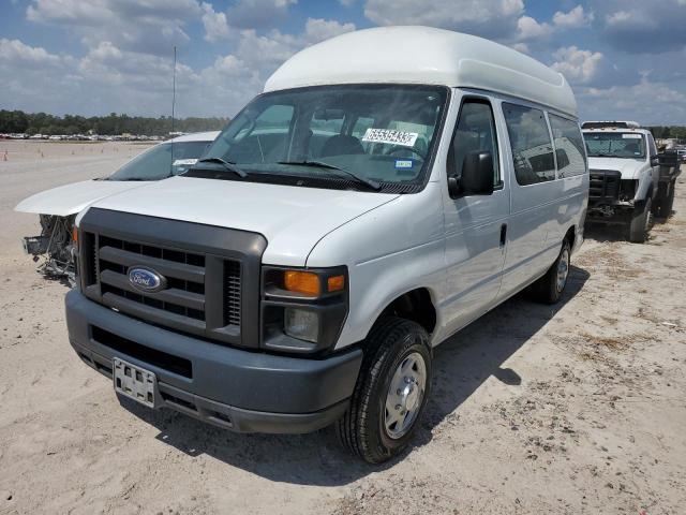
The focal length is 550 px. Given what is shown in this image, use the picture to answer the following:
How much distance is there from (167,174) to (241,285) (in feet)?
16.1

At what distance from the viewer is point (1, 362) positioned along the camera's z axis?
445cm

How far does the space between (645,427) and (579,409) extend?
429 millimetres

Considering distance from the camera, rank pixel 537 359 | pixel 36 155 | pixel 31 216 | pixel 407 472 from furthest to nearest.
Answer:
pixel 36 155
pixel 31 216
pixel 537 359
pixel 407 472

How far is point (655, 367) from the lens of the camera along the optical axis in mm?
4824

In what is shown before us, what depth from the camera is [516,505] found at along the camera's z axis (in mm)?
2961

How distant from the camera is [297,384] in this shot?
2584 millimetres

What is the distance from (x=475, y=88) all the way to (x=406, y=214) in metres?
1.37

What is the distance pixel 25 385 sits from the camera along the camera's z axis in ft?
13.3

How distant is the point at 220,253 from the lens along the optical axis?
104 inches

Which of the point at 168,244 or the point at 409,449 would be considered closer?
the point at 168,244

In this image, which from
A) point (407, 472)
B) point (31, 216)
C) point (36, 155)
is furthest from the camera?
point (36, 155)

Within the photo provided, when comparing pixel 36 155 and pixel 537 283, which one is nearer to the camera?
pixel 537 283

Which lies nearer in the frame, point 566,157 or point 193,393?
point 193,393

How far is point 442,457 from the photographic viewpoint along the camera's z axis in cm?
336

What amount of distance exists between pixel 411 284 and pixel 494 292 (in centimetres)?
150

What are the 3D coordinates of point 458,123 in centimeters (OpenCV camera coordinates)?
(75, -86, 358)

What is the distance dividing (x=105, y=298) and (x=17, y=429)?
44.0 inches

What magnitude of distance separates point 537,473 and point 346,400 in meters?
1.29

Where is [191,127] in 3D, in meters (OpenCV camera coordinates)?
(-1.46, -1.25, 5.32)

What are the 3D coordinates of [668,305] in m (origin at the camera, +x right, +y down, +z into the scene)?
(3.91, 0.57, 6.64)

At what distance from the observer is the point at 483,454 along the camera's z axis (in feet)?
11.2

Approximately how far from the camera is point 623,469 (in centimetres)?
332
